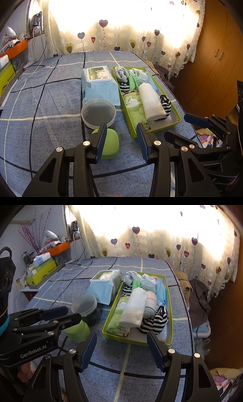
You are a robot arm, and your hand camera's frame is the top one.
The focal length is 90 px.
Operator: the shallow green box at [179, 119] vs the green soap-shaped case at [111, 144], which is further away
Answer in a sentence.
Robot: Of the shallow green box at [179, 119] and the green soap-shaped case at [111, 144], the more remote from the camera is the shallow green box.
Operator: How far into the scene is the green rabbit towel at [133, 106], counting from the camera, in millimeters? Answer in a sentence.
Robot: Looking through the camera, the green rabbit towel at [133, 106] is about 237 millimeters away.
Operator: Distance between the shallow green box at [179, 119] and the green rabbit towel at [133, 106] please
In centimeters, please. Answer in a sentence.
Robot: Measured point to point, the shallow green box at [179, 119] and the green rabbit towel at [133, 106] are 14.2 centimeters apart.
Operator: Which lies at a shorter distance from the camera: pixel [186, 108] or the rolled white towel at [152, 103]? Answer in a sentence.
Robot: Comparing pixel [186, 108] with the rolled white towel at [152, 103], the nearer to the camera is the rolled white towel at [152, 103].
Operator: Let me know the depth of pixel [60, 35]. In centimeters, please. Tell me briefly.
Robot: The z-distance from the camera to pixel [60, 35] is 39.4 centimeters.
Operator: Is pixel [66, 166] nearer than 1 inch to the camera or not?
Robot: Nope
